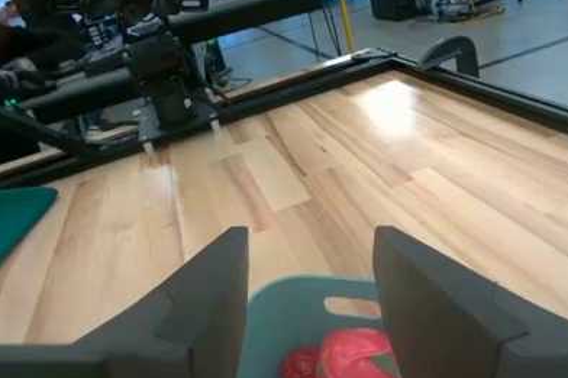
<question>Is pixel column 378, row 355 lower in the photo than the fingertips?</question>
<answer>Yes</answer>
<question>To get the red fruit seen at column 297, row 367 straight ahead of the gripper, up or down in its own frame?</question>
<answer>Down</answer>
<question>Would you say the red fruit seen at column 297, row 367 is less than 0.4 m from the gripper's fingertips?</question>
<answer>Yes</answer>
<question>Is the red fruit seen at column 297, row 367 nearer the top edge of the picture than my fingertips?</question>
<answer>No</answer>
